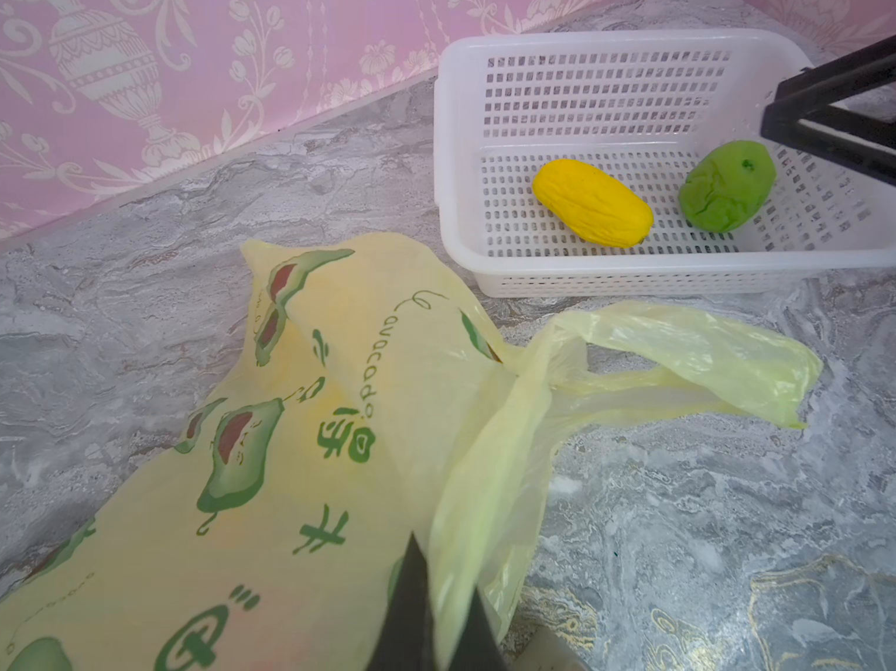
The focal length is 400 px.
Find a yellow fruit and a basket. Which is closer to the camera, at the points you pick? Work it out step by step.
Yellow fruit: pixel (599, 209), depth ~ 37.4 cm
Basket: pixel (626, 102), depth ~ 44.1 cm
Depths: 37.4 < 44.1
Answer: yellow fruit
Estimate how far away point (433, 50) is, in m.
0.552
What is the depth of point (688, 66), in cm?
40.9
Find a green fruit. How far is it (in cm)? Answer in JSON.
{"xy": [724, 192], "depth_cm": 35.7}
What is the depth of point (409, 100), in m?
0.516
